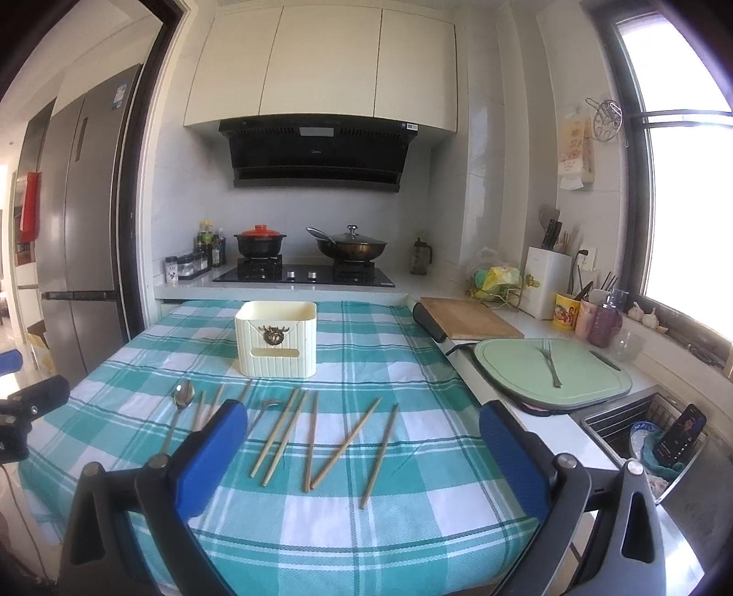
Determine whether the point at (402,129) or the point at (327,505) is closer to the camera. the point at (327,505)
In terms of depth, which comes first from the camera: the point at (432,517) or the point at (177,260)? the point at (432,517)
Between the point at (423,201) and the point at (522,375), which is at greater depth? the point at (423,201)
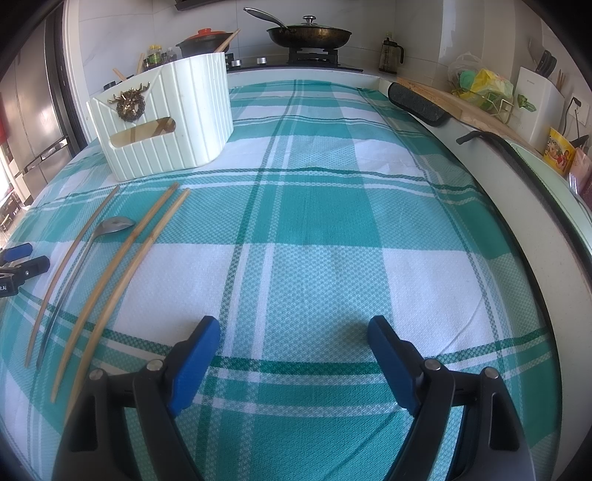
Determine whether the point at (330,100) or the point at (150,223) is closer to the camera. the point at (150,223)
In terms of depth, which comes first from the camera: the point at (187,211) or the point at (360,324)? the point at (360,324)
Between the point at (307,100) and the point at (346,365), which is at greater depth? the point at (307,100)
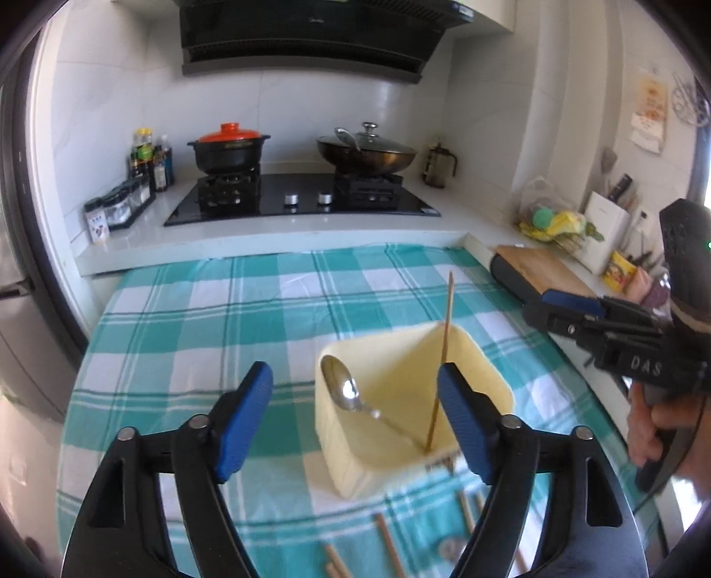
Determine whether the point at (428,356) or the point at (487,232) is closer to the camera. the point at (428,356)
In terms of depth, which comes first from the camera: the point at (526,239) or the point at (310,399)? the point at (310,399)
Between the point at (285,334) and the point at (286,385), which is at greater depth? the point at (285,334)
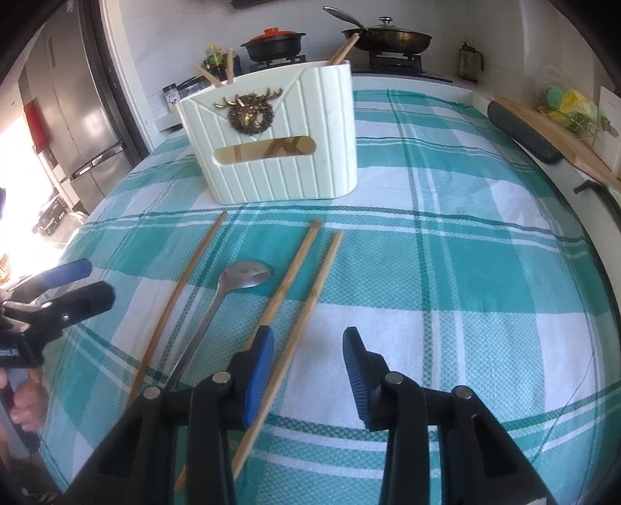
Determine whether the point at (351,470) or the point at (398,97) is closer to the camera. the point at (351,470)
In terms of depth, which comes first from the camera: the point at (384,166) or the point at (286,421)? the point at (286,421)
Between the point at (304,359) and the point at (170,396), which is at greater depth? the point at (304,359)
